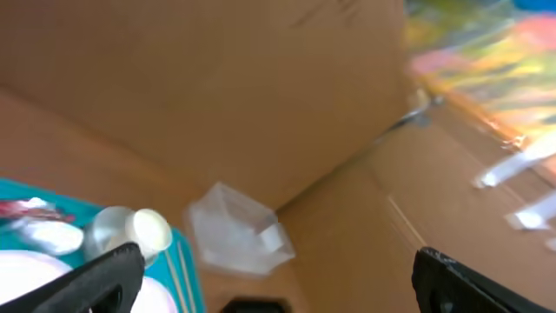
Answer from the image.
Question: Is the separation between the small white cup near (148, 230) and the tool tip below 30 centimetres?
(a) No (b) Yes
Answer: a

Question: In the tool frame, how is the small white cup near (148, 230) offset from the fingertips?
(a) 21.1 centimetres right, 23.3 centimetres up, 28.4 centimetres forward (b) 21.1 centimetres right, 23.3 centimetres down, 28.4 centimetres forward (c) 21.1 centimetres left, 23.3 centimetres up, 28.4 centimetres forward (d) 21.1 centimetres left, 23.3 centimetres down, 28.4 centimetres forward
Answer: d

